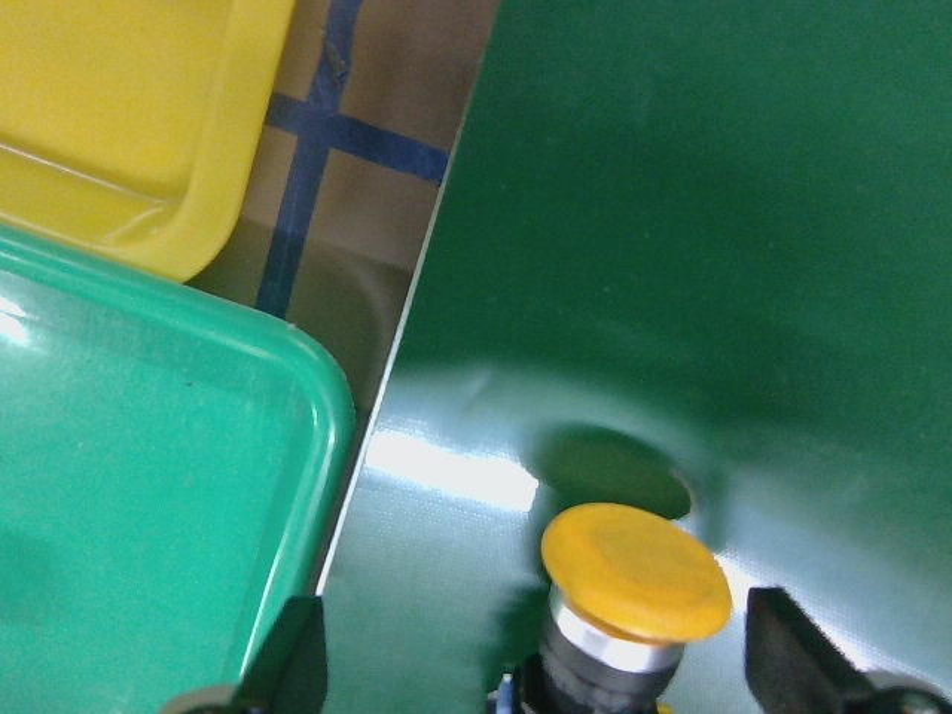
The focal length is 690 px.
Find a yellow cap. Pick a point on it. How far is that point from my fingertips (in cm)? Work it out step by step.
Where the fingertips would meet: at (529, 606), depth ≈ 16.0 cm
Yellow cap: at (629, 571), depth ≈ 13.3 cm
Forward = object depth - fingertip depth = 13.3 - 16.0 = -2.7 cm
Right of the fingertips ≈ 1.7 cm
Down from the fingertips ≈ -1.6 cm
Total distance = sqrt(forward^2 + right^2 + down^2) = sqrt((-2.7)^2 + 1.7^2 + (-1.6)^2) = 3.6 cm
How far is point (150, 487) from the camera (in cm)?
22.9
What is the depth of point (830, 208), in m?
0.13
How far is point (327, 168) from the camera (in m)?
0.20
